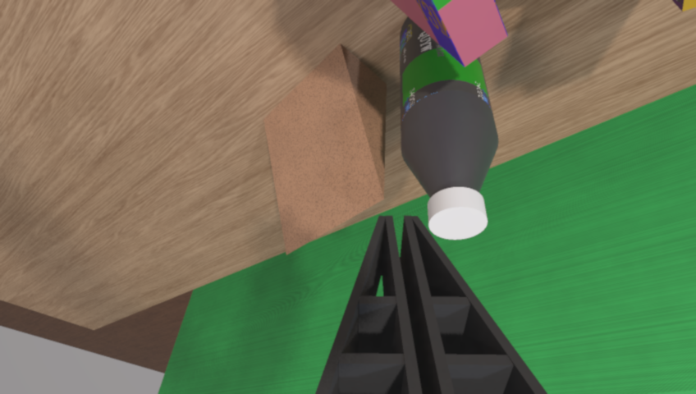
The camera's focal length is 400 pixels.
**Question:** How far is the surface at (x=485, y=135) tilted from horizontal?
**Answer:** 66 degrees

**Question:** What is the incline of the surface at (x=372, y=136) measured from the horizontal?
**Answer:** 90 degrees

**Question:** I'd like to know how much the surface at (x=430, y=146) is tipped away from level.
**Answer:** 66 degrees

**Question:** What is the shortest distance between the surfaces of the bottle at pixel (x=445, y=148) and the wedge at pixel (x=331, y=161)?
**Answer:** 31 millimetres

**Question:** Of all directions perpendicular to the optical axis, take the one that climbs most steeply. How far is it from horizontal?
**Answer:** 52 degrees

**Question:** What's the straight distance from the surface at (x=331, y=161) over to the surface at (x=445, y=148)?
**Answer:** 127 millimetres

